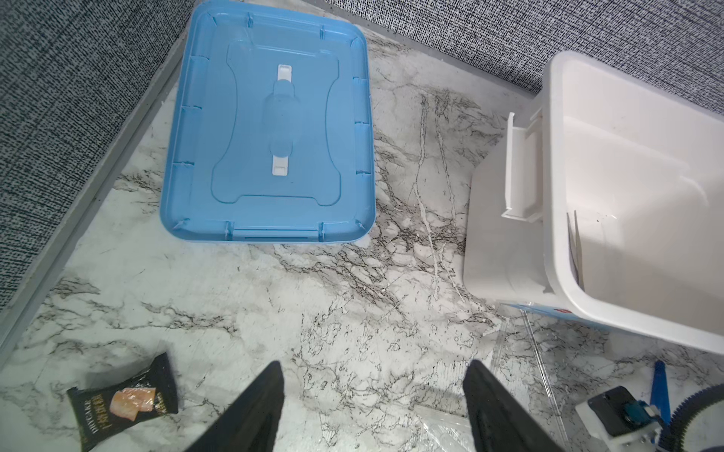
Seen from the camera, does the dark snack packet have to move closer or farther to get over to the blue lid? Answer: Farther
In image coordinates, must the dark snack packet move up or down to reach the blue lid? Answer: Up
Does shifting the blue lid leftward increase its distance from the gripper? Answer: Yes
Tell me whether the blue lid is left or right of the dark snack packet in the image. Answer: Right
